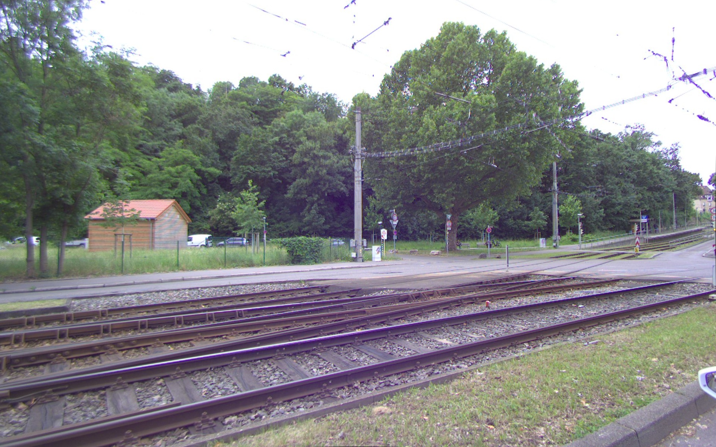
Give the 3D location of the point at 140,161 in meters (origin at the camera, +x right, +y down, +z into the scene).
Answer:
(-29.04, -8.13, 48.34)

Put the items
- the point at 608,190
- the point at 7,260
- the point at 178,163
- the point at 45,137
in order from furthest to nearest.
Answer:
the point at 608,190 → the point at 178,163 → the point at 7,260 → the point at 45,137

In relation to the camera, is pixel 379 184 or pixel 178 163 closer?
pixel 379 184

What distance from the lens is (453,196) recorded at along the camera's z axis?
127ft

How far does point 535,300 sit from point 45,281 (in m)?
17.8

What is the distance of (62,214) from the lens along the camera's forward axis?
16773 millimetres

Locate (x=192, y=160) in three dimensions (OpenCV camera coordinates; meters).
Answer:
(-23.77, -8.91, 52.06)

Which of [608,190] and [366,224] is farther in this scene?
[608,190]

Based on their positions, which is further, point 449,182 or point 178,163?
point 178,163

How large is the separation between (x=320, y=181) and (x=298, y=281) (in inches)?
1821

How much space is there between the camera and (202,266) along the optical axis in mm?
20085

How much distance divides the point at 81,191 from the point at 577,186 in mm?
66080

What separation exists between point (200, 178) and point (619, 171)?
72.2m

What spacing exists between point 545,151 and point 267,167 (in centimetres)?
3470

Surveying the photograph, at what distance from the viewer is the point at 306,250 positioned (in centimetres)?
2433

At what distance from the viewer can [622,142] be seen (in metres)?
74.4

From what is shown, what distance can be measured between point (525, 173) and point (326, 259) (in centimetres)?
2219

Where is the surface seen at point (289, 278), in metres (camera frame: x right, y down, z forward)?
(-2.54, 1.79, 13.03)

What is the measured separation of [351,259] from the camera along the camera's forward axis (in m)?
25.2

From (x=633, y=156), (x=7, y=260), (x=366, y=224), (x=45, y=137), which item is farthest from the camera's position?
(x=633, y=156)

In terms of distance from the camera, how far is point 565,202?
56.4 m

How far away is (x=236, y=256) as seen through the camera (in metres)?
22.4

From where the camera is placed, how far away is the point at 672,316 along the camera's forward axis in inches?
250
